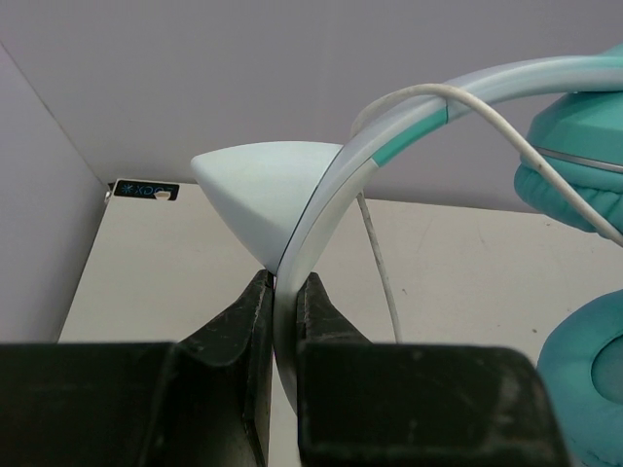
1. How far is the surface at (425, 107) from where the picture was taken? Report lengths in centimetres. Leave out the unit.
10.0
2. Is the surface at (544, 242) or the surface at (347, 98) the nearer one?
surface at (347, 98)
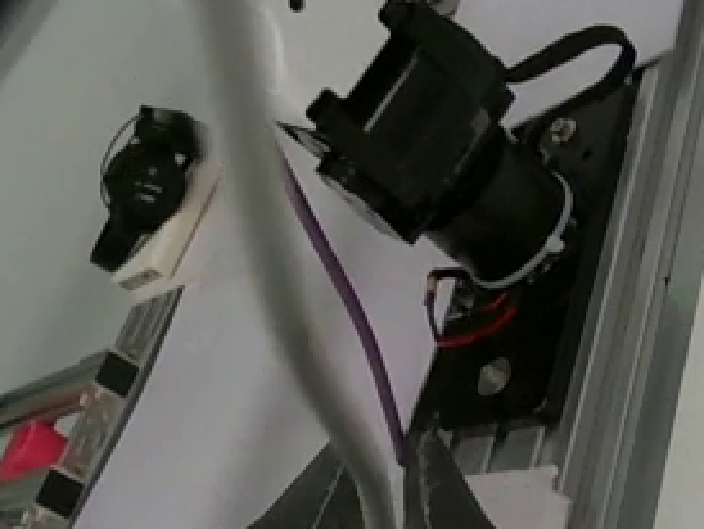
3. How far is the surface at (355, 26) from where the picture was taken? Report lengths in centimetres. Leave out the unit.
40.5
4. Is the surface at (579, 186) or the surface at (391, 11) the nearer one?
surface at (391, 11)
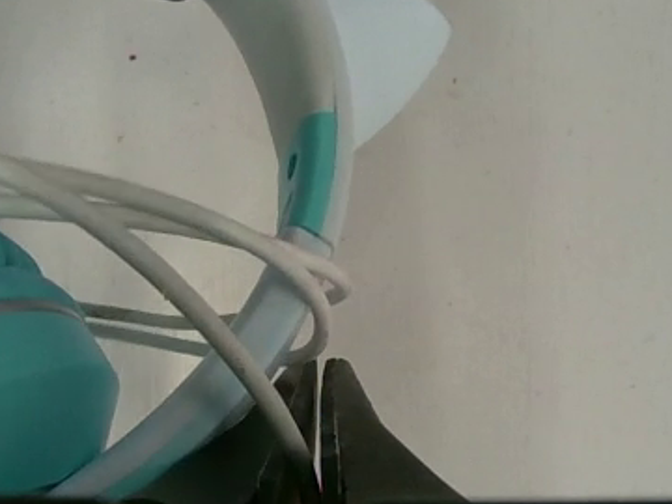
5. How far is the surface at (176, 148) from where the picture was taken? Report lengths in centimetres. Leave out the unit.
30.1
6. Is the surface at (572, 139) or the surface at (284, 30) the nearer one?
surface at (284, 30)
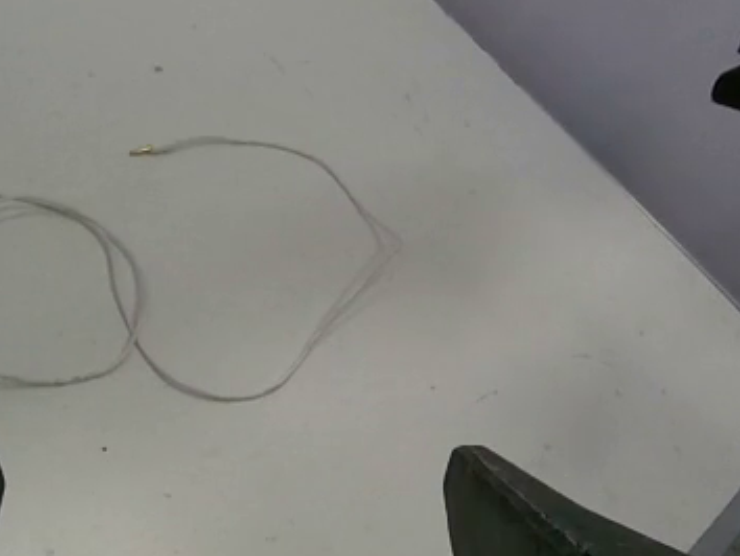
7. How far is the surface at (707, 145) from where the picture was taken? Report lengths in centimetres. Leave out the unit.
84.5
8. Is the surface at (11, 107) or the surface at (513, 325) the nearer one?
surface at (11, 107)
